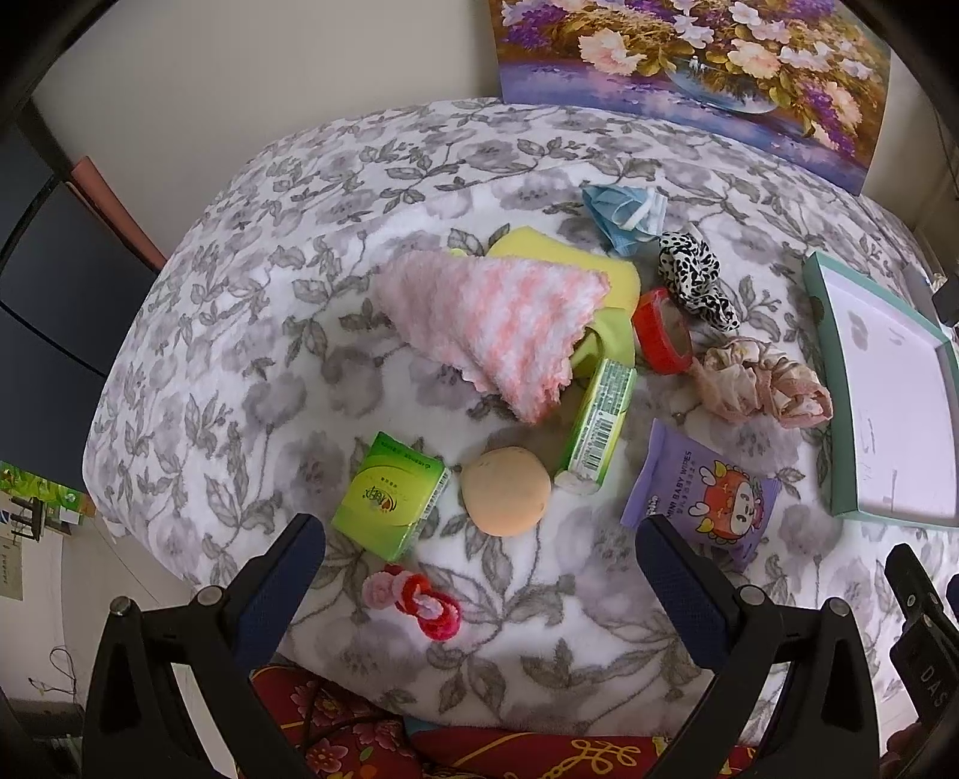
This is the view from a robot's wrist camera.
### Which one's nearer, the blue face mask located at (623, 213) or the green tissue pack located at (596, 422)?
green tissue pack

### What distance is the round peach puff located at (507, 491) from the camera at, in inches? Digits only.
7.7

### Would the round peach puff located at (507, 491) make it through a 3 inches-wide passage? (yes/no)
yes

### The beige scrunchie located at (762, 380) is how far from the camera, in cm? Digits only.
18.4

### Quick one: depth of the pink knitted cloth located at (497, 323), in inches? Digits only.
7.3

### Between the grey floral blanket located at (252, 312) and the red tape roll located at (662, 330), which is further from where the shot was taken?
grey floral blanket

